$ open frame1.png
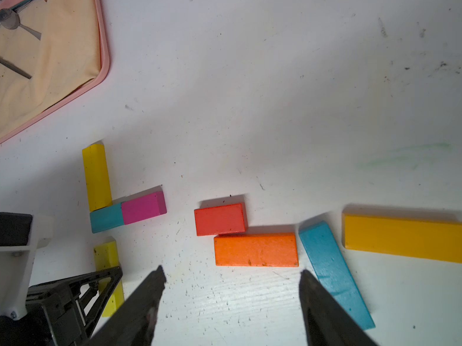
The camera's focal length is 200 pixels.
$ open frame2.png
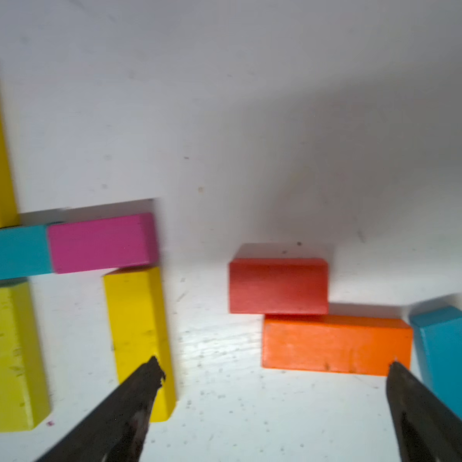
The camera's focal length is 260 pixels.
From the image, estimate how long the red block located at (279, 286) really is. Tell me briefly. It measures roughly 2.3 inches.
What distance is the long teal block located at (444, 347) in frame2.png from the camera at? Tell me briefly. The depth is 6.1 inches.
